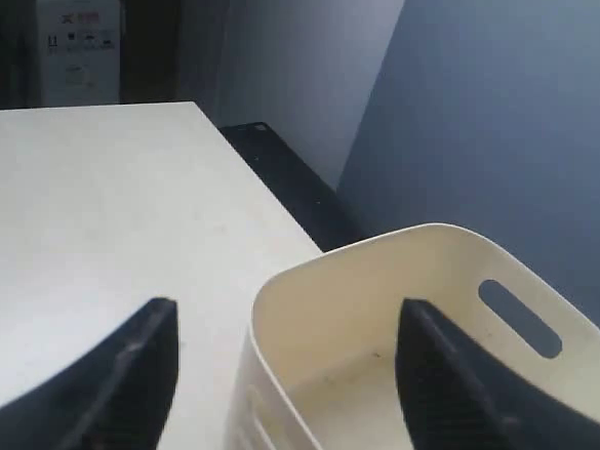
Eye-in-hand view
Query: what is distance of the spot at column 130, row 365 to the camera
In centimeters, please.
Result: Around 8.8 cm
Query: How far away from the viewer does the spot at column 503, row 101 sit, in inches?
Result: Around 27.1 in
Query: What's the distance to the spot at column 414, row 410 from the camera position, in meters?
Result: Around 0.110 m
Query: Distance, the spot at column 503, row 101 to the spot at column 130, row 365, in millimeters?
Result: Around 701 mm
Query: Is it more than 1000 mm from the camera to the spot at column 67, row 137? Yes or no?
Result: No
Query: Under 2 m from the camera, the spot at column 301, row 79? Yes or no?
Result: Yes
